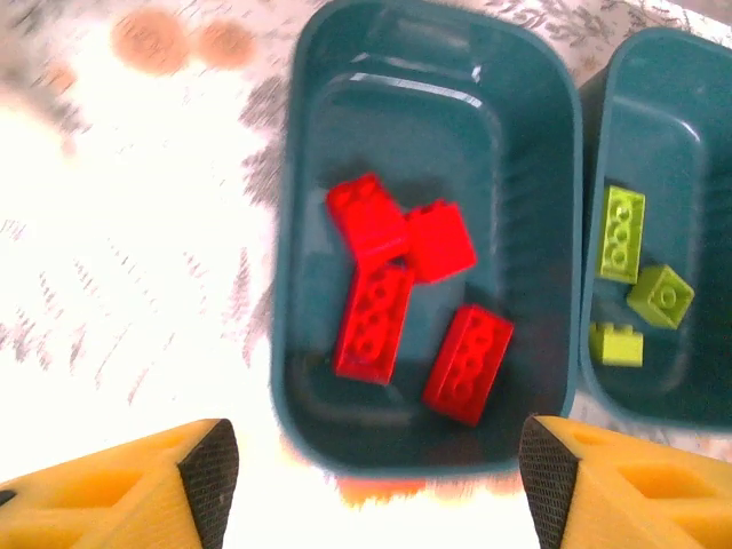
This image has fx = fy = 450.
With the gripper not moving, is it right or left that the light green lego at x=623, y=211 must go in the image to align with it?
A. right
B. left
B
Find the light green lego at x=623, y=211 in the image. Is the small red lego at x=367, y=216 to the right or left of it?
A. right
B. left
B
